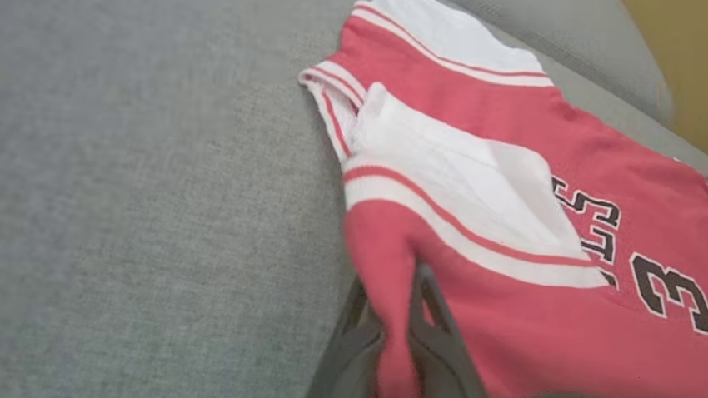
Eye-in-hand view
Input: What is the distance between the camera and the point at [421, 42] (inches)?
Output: I'd say 10.6 in.
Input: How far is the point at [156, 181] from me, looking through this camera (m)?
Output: I'd say 0.151 m.
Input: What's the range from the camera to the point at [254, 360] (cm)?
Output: The camera is 13.2 cm from the point at [254, 360].
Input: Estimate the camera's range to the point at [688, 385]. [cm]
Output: I'd say 16.2 cm.
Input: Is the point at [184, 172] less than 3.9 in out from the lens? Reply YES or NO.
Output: NO
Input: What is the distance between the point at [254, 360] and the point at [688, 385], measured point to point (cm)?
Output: It comes to 19.2 cm.
